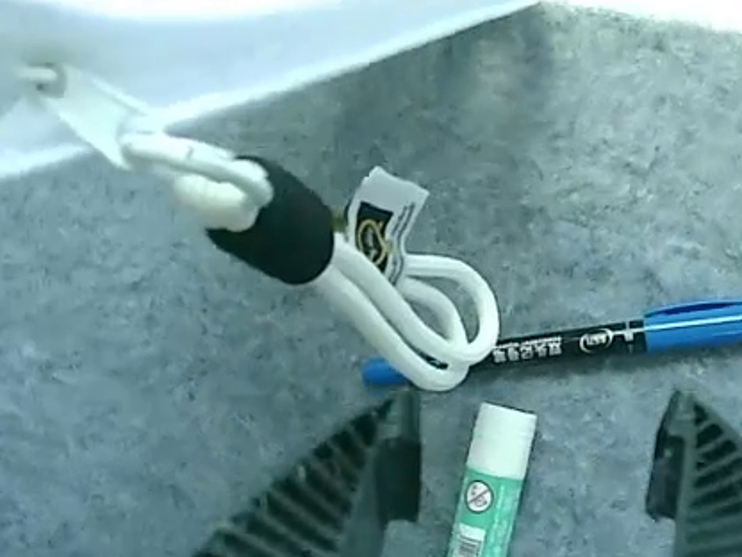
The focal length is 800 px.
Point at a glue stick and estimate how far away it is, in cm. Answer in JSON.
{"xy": [478, 540], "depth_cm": 25.8}
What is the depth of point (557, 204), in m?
0.291
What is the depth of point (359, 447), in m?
0.114
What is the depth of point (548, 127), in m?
0.298
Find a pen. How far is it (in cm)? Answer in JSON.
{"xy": [601, 338], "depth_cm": 26.8}
